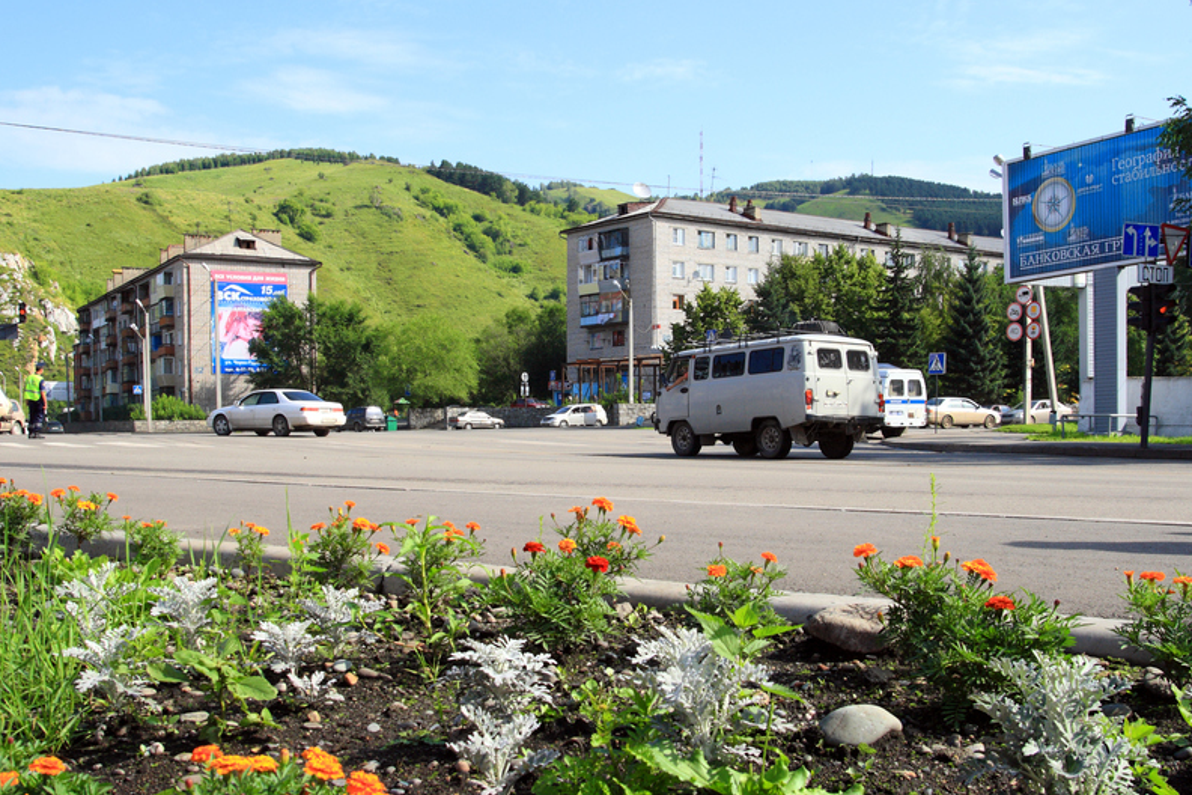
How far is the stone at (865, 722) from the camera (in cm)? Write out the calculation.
Opposite edges: (820, 727), (900, 722)
Real size: about 24.4 cm
Apparent size = sqrt((900 - 820)^2 + (727 - 722)^2) = 80 px
Focal length: about 990 px
Depth = focal length * real size / apparent size = 990 * 24.4 / 80 = 301.9 cm
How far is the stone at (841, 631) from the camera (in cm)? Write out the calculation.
Opposite edges: (805, 628), (885, 628)
Real size: about 29.7 cm
Apparent size = 885 - 805 = 80 px
Depth = focal length * real size / apparent size = 990 * 29.7 / 80 = 367.5 cm
